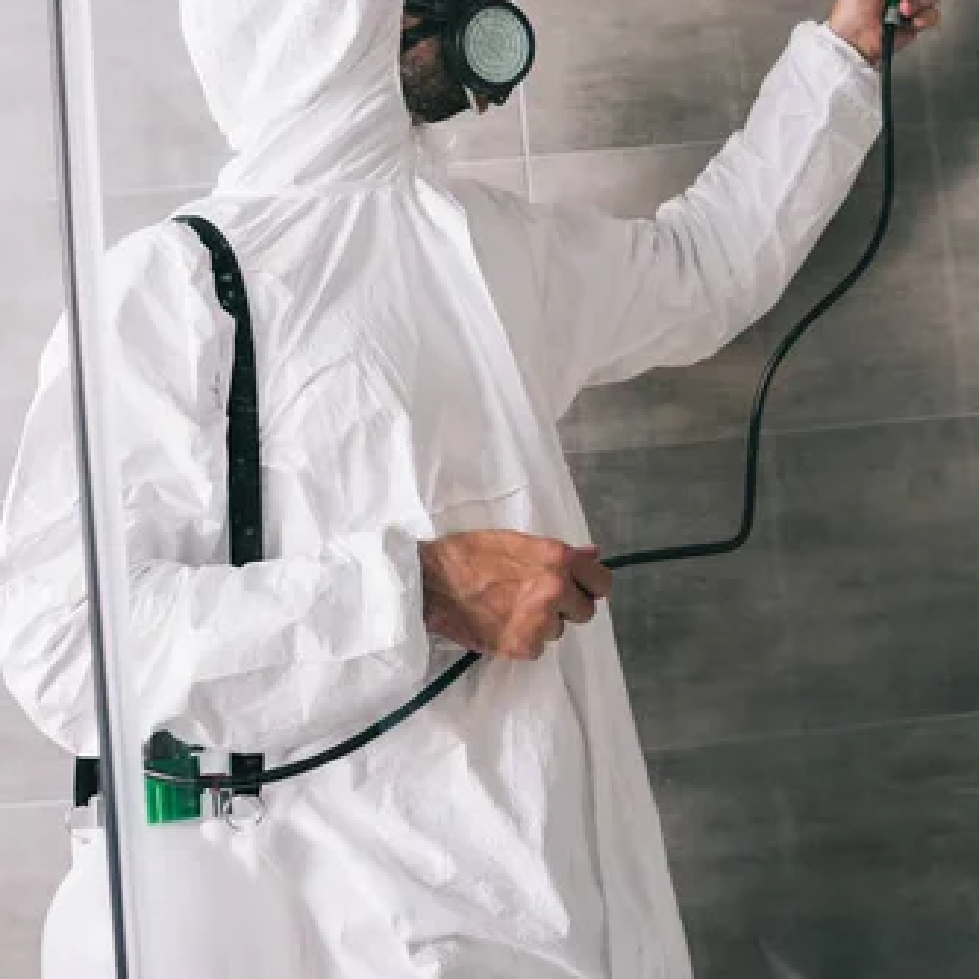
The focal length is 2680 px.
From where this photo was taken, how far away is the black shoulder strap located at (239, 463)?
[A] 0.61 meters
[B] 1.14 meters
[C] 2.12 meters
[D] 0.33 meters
C
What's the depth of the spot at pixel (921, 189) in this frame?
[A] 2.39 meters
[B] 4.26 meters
A
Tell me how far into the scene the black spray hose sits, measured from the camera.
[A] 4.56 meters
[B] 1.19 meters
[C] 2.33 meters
C
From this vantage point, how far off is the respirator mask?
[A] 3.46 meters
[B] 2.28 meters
B
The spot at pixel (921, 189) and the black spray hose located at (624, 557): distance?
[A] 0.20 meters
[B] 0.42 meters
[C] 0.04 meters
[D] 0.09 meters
B
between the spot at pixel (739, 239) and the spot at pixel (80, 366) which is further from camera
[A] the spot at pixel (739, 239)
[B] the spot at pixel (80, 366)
A
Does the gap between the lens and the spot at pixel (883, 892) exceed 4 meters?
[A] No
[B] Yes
A
